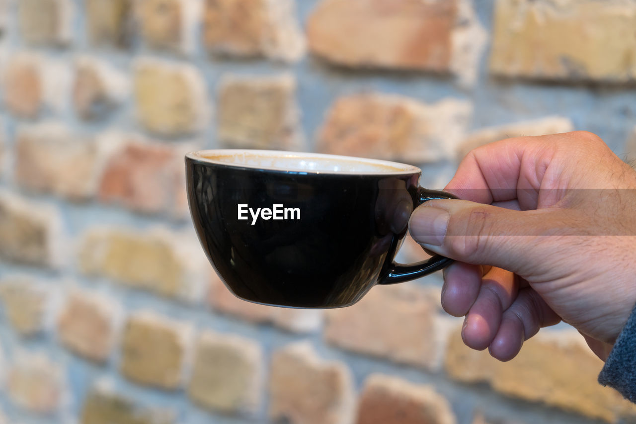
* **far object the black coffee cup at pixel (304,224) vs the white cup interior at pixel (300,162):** The white cup interior.
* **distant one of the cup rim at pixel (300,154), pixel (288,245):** The cup rim at pixel (300,154).
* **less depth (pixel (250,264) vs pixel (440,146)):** Pixel (250,264).
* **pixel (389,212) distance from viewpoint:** 35.2 cm.
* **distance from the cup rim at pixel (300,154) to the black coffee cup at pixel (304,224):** 6.8 cm.
